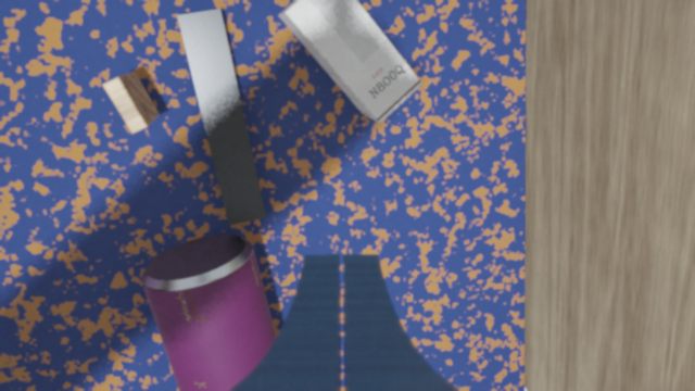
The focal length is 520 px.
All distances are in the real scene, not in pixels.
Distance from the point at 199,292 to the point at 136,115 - 11 centimeters
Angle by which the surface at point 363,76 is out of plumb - 90 degrees
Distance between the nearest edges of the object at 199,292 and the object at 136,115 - 9 centimeters
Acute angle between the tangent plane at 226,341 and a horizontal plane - 13 degrees
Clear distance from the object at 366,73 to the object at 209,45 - 4 centimeters
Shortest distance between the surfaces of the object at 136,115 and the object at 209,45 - 3 centimeters
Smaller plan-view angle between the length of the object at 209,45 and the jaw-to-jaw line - 81 degrees
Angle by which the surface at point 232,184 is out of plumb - 90 degrees
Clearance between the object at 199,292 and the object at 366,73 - 12 centimeters
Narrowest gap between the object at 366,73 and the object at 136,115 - 10 centimeters
